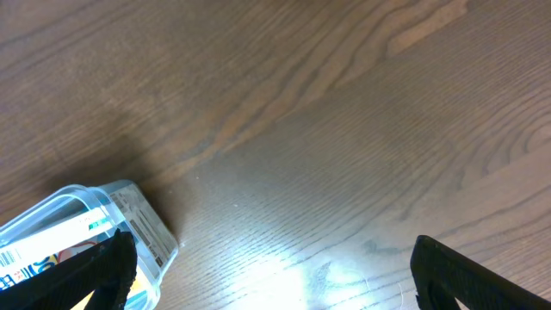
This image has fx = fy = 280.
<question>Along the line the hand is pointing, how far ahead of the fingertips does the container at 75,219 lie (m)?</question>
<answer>0.134</answer>
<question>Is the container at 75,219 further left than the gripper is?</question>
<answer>Yes</answer>
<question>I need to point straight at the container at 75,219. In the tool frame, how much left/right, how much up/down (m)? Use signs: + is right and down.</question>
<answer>(-0.183, 0.090)</answer>
